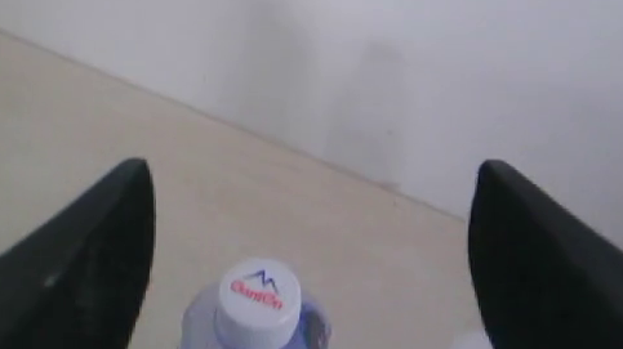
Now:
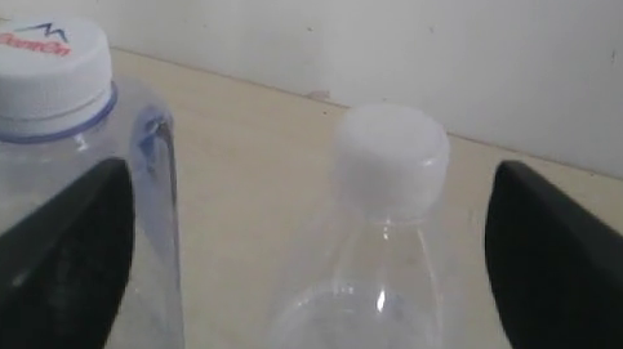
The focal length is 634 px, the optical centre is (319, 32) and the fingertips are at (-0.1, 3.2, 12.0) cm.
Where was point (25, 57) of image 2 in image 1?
[255, 307]
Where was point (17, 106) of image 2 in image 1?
[248, 339]
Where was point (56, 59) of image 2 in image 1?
[274, 311]
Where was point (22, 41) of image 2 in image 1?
[251, 291]
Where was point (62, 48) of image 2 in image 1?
[276, 301]
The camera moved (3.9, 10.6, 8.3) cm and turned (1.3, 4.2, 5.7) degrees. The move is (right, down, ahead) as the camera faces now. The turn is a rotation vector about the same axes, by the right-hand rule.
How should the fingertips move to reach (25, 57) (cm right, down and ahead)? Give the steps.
In image 1: (255, 307)
Lens distortion: small
With the camera's turn undone = (255, 307) rotated by (-1.3, -4.2, -5.7) degrees = (236, 334)
Parallax in y = 334 - 57 = 277 px
Pixels from centre = 334 - 32 = 302 px
Depth = (focal length · move down - pixels from centre · move ahead) / parallax = (634 · 10.6 - 302 · 8.3) / 277 = (6720.4 - 2506.6) / 277 = 4213.8 / 277 = 15.2 cm
Right of the camera = (x - centre x) · depth / focal length = (25 - 319) · 15.2 / 634 = -7.0 cm
Down from the camera = (y - centre y) · depth / focal length = (57 - 32) · 15.2 / 634 = 0.6 cm
From the fingertips = (right, down, depth) - fingertips = (-7.0, 0.6, 15.2) - (-0.1, 3.2, 12.0) = (-6.9, -2.6, 3.2) cm
Would closing now pinch that exact spot? no
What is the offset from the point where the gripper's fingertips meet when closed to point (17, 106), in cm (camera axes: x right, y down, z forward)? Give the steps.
In image 1: (248, 339)
Lens distortion: small
With the camera's turn undone = (248, 339) rotated by (-1.3, -4.2, -5.7) degrees = (232, 368)
Parallax in y = 368 - 106 = 262 px
Pixels from centre = 368 - 32 = 336 px
Depth = (focal length · move down - pixels from centre · move ahead) / parallax = (634 · 10.6 - 336 · 8.3) / 262 = (6720.4 - 2788.8) / 262 = 3931.6 / 262 = 15.0 cm
Right of the camera = (x - centre x) · depth / focal length = (17 - 319) · 15.0 / 634 = -7.1 cm
Down from the camera = (y - centre y) · depth / focal length = (106 - 32) · 15.0 / 634 = 1.8 cm
From the fingertips = (right, down, depth) - fingertips = (-7.1, 1.8, 15.0) - (-0.1, 3.2, 12.0) = (-7.0, -1.4, 3.0) cm
Would closing now pinch that exact spot? no
